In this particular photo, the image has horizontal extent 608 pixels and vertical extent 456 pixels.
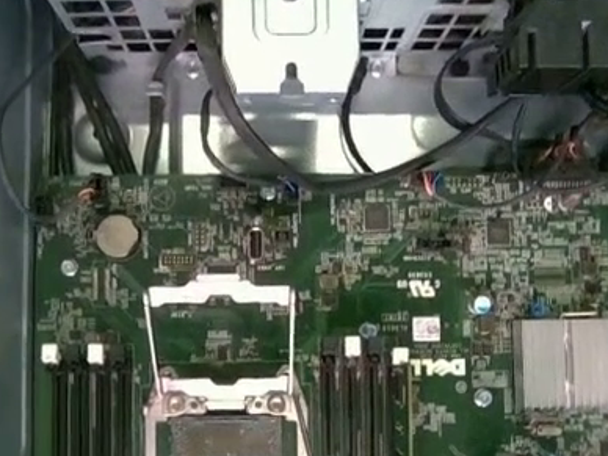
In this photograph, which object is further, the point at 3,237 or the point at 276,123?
the point at 276,123

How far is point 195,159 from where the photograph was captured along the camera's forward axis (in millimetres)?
314

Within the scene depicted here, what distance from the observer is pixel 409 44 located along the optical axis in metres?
0.314

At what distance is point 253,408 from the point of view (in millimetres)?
279

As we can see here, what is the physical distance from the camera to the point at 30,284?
0.930 ft

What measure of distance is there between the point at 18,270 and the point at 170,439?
10.4cm

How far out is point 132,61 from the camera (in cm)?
32.0

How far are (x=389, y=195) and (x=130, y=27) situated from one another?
142 mm

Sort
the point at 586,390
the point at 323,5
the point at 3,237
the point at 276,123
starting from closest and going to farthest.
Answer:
the point at 323,5
the point at 3,237
the point at 586,390
the point at 276,123

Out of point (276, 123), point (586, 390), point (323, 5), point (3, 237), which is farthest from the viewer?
point (276, 123)

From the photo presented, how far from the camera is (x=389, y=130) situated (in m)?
0.322

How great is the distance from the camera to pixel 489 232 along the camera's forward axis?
11.97 inches

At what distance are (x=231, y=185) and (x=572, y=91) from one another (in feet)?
0.493

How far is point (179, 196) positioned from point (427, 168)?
0.398 ft

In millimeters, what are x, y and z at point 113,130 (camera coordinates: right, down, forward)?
(-95, -48, 309)

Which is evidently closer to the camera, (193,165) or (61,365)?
(61,365)

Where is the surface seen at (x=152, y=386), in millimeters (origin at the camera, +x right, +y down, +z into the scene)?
(-70, 74, 281)

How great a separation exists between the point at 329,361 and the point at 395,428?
1.74 inches

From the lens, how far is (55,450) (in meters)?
0.270

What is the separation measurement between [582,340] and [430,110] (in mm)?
133

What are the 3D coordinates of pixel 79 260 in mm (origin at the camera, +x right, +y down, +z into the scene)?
(-107, 15, 289)

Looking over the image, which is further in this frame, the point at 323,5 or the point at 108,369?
the point at 108,369

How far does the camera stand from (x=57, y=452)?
0.270m
